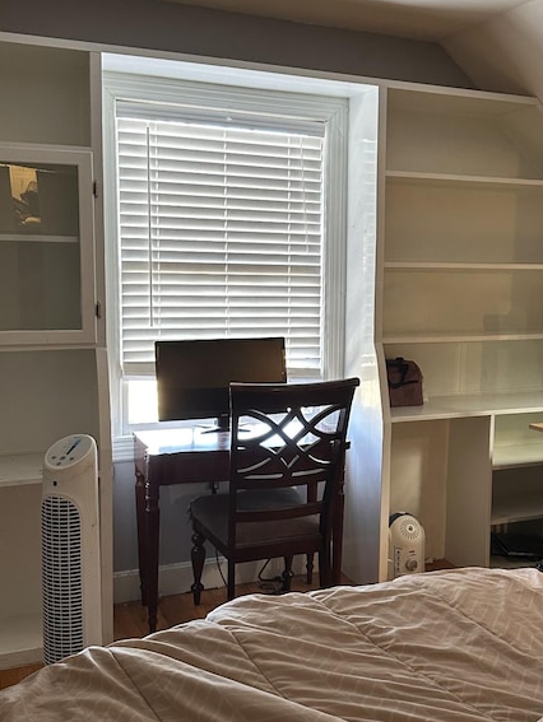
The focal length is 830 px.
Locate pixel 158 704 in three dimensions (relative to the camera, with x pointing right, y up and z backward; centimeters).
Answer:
(-19, -59, -144)

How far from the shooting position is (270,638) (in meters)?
1.64

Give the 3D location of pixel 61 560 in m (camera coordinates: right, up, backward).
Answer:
(-0.61, -0.59, -2.47)

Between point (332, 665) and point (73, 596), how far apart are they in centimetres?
115

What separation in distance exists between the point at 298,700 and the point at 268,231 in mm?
2473

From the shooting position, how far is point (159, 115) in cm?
337

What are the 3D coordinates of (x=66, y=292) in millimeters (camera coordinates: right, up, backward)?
(-708, 239, -2927)

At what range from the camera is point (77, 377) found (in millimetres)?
3215

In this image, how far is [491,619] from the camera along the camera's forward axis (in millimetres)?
1716

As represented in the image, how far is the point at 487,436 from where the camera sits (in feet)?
11.7

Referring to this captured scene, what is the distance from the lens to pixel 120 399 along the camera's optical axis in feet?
11.3

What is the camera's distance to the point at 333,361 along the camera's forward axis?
12.4ft

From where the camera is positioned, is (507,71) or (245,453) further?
(507,71)

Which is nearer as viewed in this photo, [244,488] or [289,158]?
[244,488]

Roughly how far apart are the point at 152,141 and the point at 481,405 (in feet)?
5.90

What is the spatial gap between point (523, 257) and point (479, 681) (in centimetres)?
282

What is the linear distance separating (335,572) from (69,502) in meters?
1.16

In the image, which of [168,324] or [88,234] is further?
[168,324]

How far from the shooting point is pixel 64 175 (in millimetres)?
2862

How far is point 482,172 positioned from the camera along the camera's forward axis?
12.8 feet

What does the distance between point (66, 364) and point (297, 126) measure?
4.68ft
